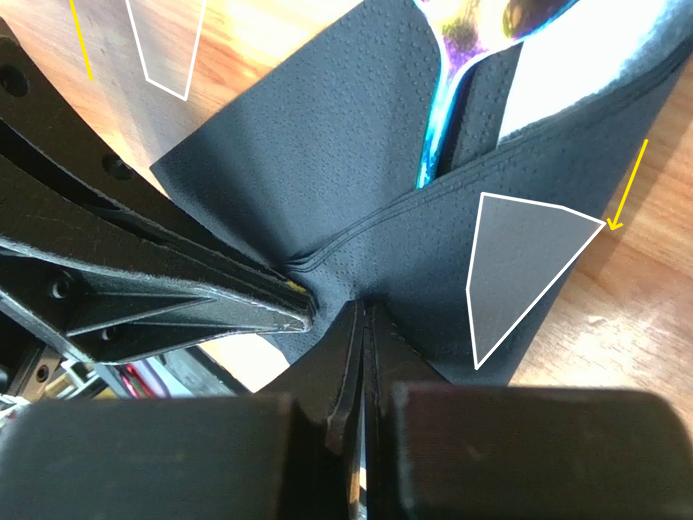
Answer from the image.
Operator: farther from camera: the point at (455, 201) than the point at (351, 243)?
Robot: No.
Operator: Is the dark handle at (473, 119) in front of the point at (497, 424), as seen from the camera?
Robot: No.
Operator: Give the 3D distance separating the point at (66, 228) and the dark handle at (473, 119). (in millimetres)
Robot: Approx. 108 mm.
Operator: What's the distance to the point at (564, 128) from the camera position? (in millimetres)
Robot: Approx. 74 mm.
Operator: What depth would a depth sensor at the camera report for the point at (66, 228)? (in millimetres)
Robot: Approx. 126 mm.
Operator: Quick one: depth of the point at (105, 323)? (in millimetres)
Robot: Approx. 154 mm.
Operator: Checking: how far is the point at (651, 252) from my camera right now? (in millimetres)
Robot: Approx. 78 mm.
